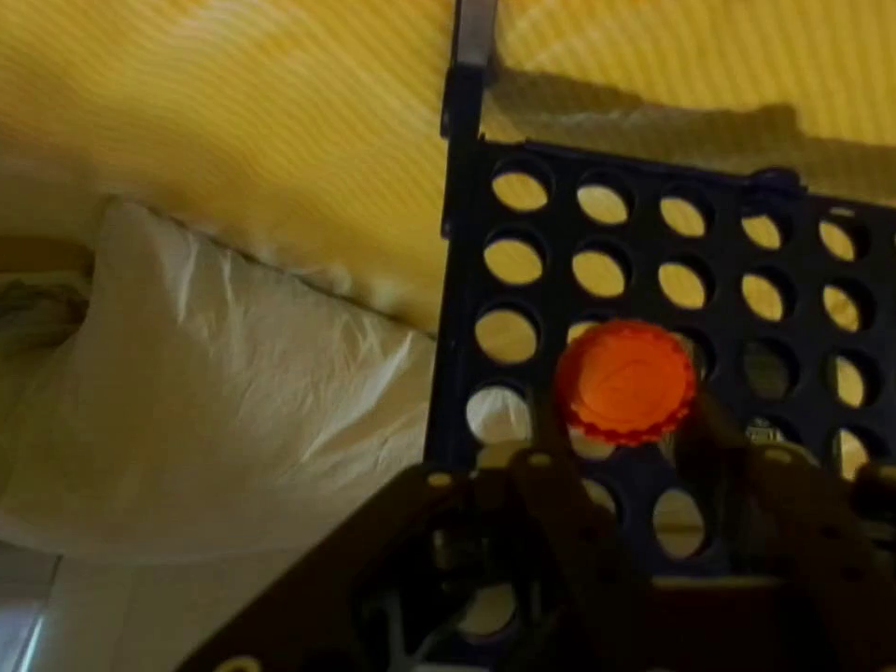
Depth estimate for the orange chip, please. Use a full sentence. The camera depth at the orange chip is 15.1 cm.
I'm wondering whether the orange chip is less wide than 6.4 cm. Yes.
